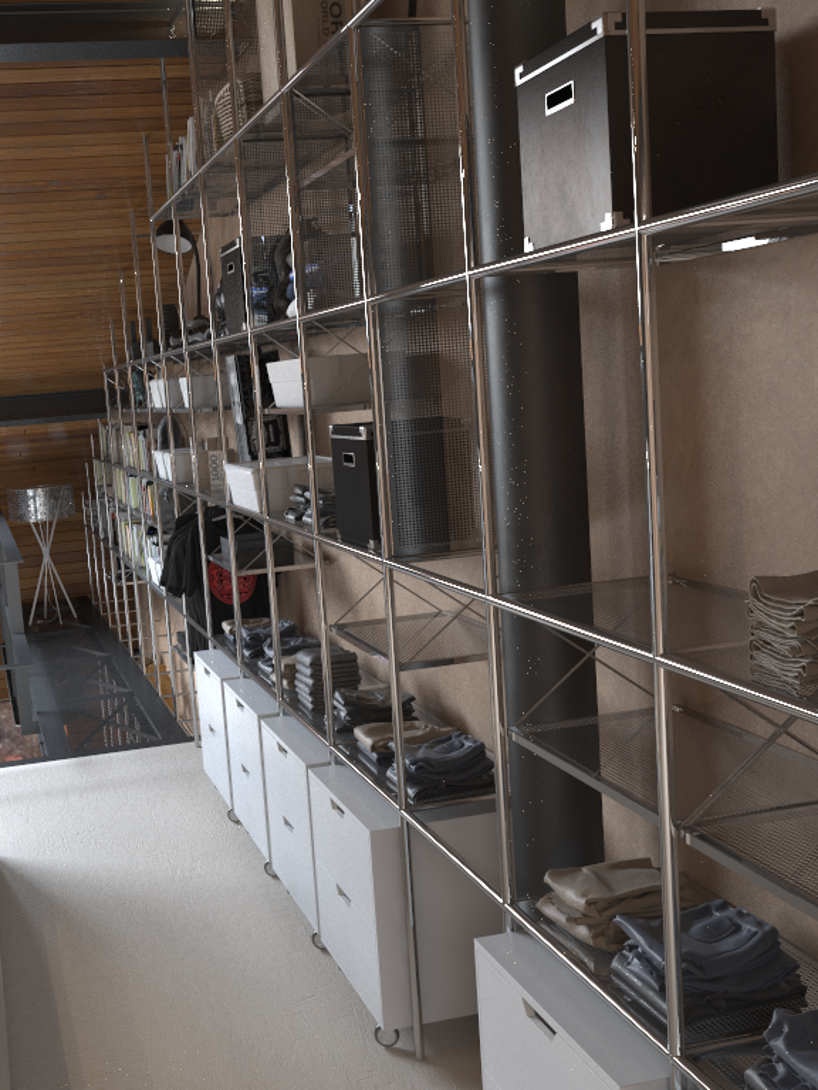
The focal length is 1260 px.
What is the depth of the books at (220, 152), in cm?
453.0
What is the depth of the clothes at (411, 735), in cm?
328.9
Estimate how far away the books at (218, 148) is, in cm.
455.5
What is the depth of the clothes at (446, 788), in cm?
304.1
